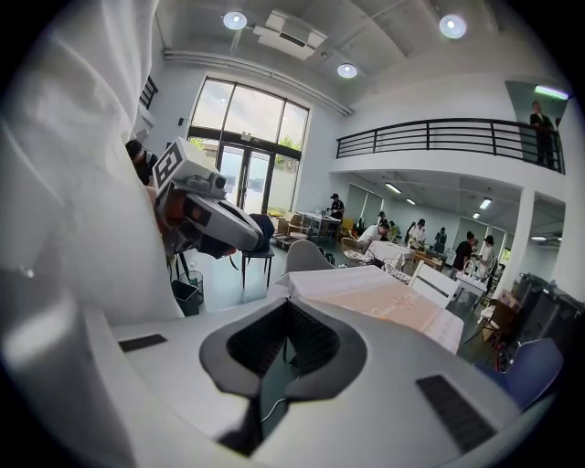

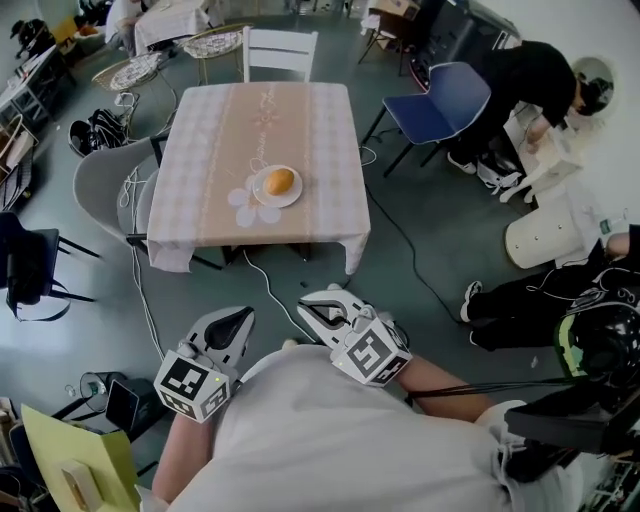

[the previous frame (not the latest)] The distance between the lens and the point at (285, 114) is 368 cm.
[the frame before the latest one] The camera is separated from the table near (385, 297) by 56 cm.
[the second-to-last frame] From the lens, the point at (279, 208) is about 454 cm away.
